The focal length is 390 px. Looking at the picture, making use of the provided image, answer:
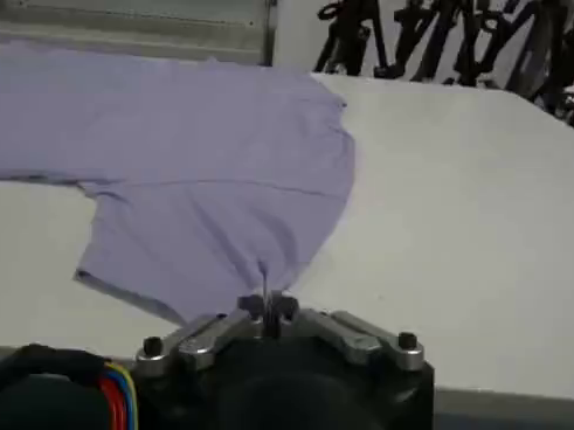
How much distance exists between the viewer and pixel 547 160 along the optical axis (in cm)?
46.7

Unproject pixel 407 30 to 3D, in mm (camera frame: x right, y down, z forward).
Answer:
(335, -515, 1117)

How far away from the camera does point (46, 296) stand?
8.58 inches

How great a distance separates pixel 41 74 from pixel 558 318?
0.658 m

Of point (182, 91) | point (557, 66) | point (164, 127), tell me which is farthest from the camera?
point (557, 66)

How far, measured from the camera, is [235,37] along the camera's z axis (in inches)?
45.79

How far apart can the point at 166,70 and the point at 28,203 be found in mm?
390

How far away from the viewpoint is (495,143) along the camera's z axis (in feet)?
1.630

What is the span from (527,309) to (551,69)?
1242 millimetres

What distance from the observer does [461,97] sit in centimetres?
65.2

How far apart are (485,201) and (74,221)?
355 millimetres

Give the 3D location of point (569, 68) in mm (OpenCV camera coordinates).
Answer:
(799, -415, 1159)

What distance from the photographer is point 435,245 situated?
0.304 m

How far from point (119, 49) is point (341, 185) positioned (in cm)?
92.4

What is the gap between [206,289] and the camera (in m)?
0.237

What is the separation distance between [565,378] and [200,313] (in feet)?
0.663

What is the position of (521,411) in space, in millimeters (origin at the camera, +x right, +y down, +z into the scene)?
(124, 105, 212)

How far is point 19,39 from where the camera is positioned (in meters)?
0.995

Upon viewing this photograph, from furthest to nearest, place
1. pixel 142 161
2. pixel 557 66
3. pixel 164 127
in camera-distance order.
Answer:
pixel 557 66 > pixel 164 127 > pixel 142 161

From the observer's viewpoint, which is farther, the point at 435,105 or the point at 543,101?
the point at 543,101

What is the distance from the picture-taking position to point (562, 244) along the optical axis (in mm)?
326

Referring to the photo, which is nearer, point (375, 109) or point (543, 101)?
point (375, 109)
